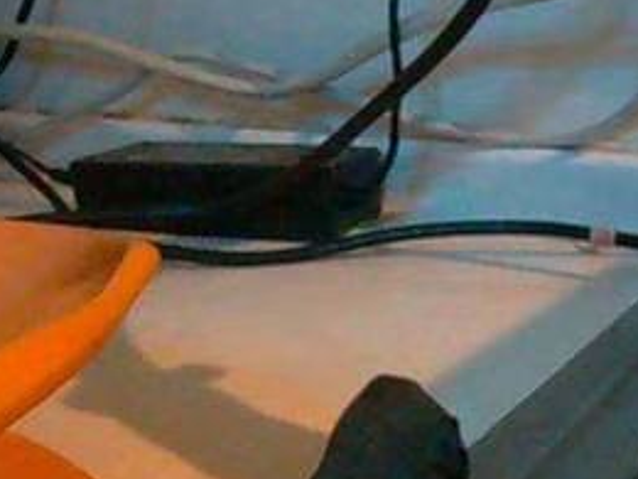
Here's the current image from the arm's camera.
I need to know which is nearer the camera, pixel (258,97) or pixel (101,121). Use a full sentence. Of pixel (258,97) and pixel (101,121), the lower depth value goes to pixel (258,97).
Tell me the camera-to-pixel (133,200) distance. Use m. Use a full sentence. Pixel (133,200) has a depth from the camera of 0.448 m.
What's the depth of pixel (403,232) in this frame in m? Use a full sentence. Relative to the camera, pixel (403,232) sits at a depth of 0.398 m.
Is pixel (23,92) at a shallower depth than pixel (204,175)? no
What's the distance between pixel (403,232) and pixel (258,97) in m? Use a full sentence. From pixel (403,232) to pixel (258,97) it is 0.105 m.
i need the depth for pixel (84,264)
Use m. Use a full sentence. From the lens, pixel (84,264) is about 0.172 m away.
